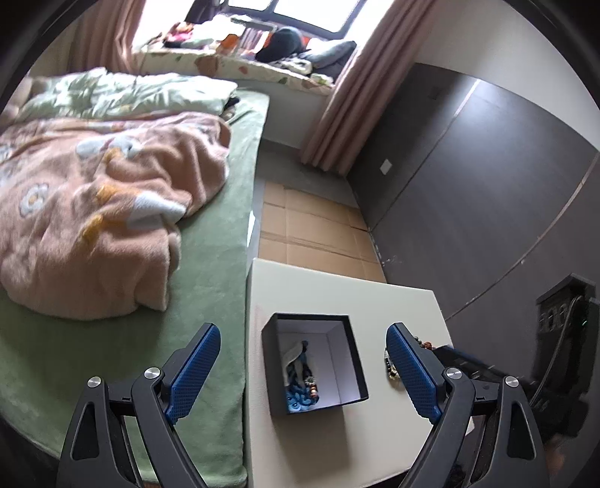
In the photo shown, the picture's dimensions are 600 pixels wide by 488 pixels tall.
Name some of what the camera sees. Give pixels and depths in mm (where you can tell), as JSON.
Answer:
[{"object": "dark wall panel", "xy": [487, 195], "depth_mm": 670}, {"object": "white table", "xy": [338, 296], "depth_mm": 393}, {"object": "blue beaded bracelet", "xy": [300, 390]}, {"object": "black open box", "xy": [346, 330], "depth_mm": 290}, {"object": "pink blanket", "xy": [94, 210]}, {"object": "green sheet", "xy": [210, 262], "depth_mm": 333}]

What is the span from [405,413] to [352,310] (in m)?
0.20

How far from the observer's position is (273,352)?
245 millimetres

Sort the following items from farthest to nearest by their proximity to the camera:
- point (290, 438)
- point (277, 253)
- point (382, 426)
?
point (277, 253) > point (382, 426) > point (290, 438)

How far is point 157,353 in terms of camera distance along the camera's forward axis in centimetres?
22.0

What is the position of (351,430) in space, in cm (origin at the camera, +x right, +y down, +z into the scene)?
(6.8, 22.8, 24.6)

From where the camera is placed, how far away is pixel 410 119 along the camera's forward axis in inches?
45.04

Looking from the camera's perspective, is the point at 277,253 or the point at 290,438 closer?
the point at 290,438

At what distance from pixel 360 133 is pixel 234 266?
1559 mm

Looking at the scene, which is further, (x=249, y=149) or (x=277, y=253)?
(x=277, y=253)

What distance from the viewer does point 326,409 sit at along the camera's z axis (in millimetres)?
257

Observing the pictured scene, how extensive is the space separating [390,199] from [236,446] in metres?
1.37

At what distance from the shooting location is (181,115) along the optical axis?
502 mm

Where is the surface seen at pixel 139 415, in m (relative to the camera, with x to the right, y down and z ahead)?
(-0.051, 0.048, 0.046)

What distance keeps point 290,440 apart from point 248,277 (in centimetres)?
24.5

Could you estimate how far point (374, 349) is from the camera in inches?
13.81

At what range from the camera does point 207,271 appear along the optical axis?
0.32m

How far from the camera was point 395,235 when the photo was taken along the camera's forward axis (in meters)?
1.19
